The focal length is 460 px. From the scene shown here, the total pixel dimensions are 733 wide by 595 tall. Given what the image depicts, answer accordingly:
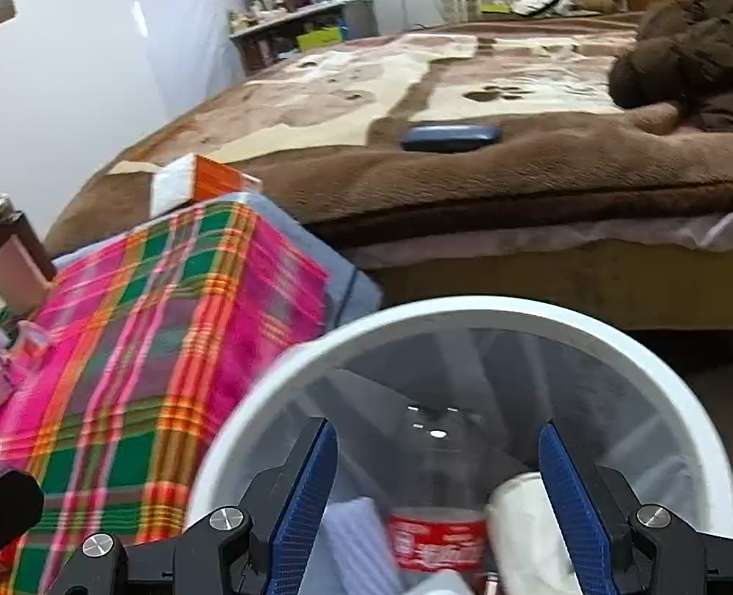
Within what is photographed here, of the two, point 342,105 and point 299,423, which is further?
point 342,105

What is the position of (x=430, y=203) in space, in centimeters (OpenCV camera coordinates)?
(7.1, -10.6, 50.8)

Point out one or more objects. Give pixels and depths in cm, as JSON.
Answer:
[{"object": "bottle", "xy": [437, 537], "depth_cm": 22.4}, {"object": "white bin", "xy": [638, 359], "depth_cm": 18.5}]

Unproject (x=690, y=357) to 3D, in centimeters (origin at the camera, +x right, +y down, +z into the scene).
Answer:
(60.2, 10.9, 70.0)

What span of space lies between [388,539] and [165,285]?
272 millimetres

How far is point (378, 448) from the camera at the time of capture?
273mm

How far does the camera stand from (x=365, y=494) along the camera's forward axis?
26.5 cm

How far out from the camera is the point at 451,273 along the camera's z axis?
548mm

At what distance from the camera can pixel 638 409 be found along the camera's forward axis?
0.189 m

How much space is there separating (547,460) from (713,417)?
747 mm

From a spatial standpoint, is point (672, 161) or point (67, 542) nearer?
point (67, 542)

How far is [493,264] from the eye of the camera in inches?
20.69

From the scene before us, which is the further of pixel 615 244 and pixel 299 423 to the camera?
pixel 615 244

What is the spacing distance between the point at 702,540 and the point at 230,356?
0.977 feet

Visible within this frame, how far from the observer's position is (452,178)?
0.505 meters

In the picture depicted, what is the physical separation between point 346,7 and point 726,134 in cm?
215.7

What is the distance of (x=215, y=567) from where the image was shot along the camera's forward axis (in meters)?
0.064

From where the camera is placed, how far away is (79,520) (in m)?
0.205
